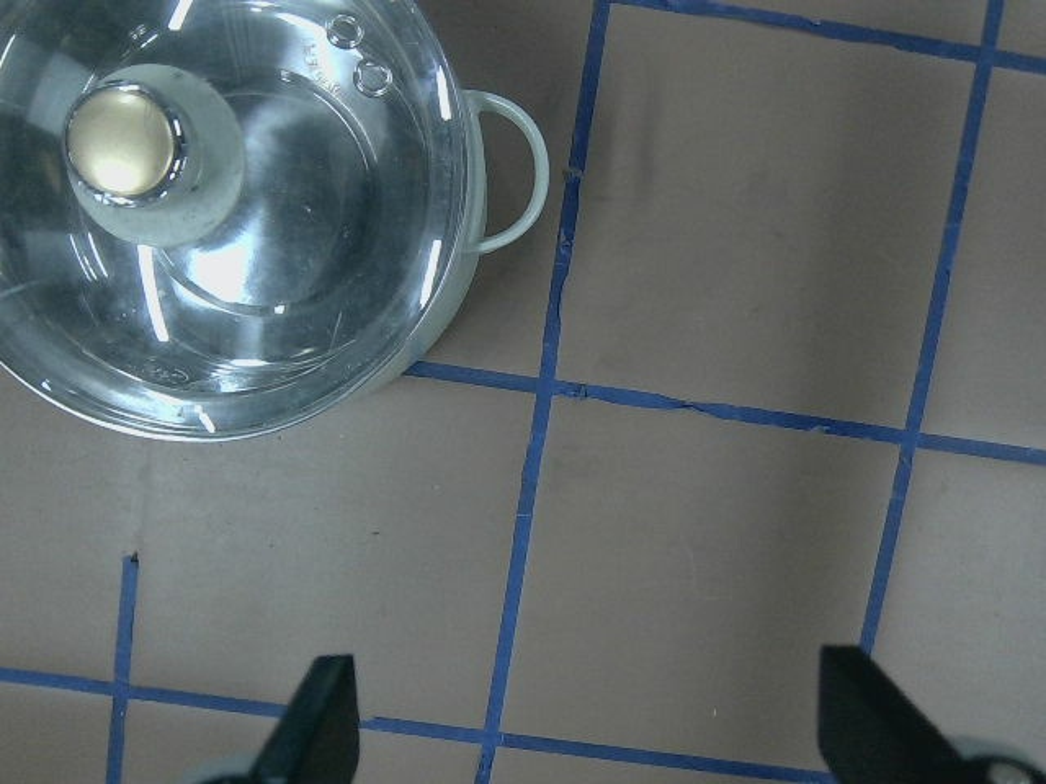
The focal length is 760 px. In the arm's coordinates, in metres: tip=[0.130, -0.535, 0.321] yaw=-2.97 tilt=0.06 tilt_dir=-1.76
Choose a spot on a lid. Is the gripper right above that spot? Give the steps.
Lid: pixel (234, 175)
Going straight down, the gripper lands at: (537, 453)
Offset right in the picture ≈ -0.119 m
Offset up in the picture ≈ 0.136 m
Picture right, in the arm's axes = (cos(yaw), sin(yaw)) = (cos(-2.97), sin(-2.97)) = (-0.985, -0.171)
Picture up, in the arm's axes = (-sin(yaw), cos(yaw)) = (0.171, -0.985)
Move = offset right × picture right + offset up × picture up = -0.119 × (-0.985, -0.171) + 0.136 × (0.171, -0.985) = (0.140, -0.114) m
Goal = tip + move = (0.130, -0.535) + (0.140, -0.114) = (0.270, -0.649) m
Length of the move = √(0.140² + (-0.114)²) = 0.181 m
Lined up (within 0.02 m)? 0.181 ≥ 0.02, so no
